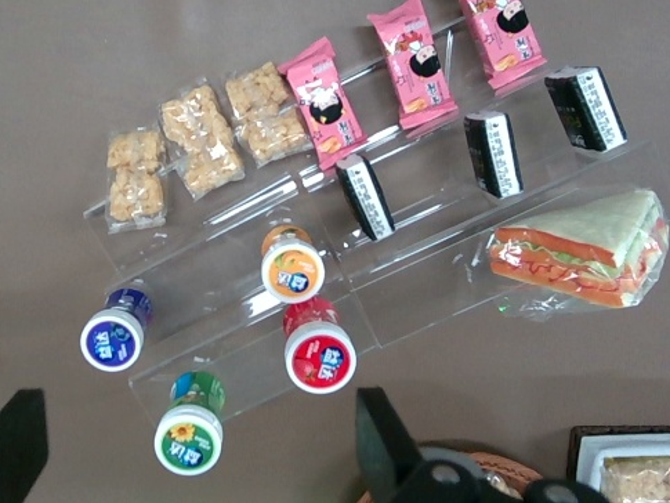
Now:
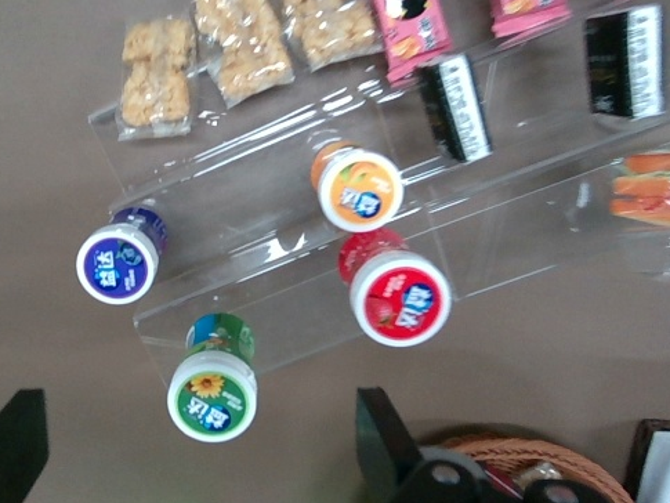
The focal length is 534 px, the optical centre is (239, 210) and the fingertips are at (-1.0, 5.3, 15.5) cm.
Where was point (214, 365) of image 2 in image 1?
[187, 416]
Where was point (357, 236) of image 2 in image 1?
[293, 306]
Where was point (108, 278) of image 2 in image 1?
[105, 352]
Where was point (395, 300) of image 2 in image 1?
[315, 360]
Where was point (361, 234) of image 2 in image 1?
[296, 304]
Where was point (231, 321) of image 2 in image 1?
[203, 377]
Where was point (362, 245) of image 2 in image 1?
[297, 313]
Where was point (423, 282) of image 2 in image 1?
[334, 345]
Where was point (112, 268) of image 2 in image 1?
[108, 344]
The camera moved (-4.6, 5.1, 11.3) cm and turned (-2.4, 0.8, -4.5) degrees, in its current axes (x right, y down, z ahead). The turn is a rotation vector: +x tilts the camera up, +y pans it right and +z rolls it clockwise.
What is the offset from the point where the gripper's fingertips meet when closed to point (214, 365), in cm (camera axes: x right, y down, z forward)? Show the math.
Same point in image 1: (187, 416)
Lens distortion: small
With the camera's turn undone = (187, 416) rotated by (2.4, -0.8, 4.5) degrees = (165, 386)
Parallax in x = 165 - 214 = -49 px
Pixels from centre = 165 - 239 = -74 px
Depth = (focal length * move right - pixels from centre * move ahead) / parallax = (534 * (-4.6) - (-74) * 11.3) / (-49) = (-2456.4 - (-836.2)) / (-49) = -1620.2 / (-49) = 33.1 cm
Right of the camera = (x - centre x) * depth / focal length = (214 - 239) * 33.1 / 534 = -1.5 cm
Down from the camera = (y - centre y) * depth / focal length = (365 - 210) * 33.1 / 534 = 9.6 cm
From the fingertips = (right, down, depth) - fingertips = (-1.5, 9.6, 33.1) - (-1.0, 5.3, 15.5) = (-0.5, 4.3, 17.6) cm
Is that point where the fingertips would close? no
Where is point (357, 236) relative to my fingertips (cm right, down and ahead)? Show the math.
Same point in image 1: (293, 306)
Lens distortion: small
With the camera's turn undone = (293, 306) rotated by (2.4, -0.8, 4.5) degrees = (278, 287)
Parallax in x = 278 - 357 = -79 px
Pixels from centre = 278 - 239 = 39 px
Depth = (focal length * move right - pixels from centre * move ahead) / parallax = (534 * (-4.6) - 39 * 11.3) / (-79) = (-2456.4 - 440.7) / (-79) = -2897.1 / (-79) = 36.7 cm
Right of the camera = (x - centre x) * depth / focal length = (357 - 239) * 36.7 / 534 = 8.1 cm
Down from the camera = (y - centre y) * depth / focal length = (236 - 210) * 36.7 / 534 = 1.8 cm
From the fingertips = (right, down, depth) - fingertips = (8.1, 1.8, 36.7) - (-1.0, 5.3, 15.5) = (9.1, -3.5, 21.2) cm
Is that point where the fingertips would close? no
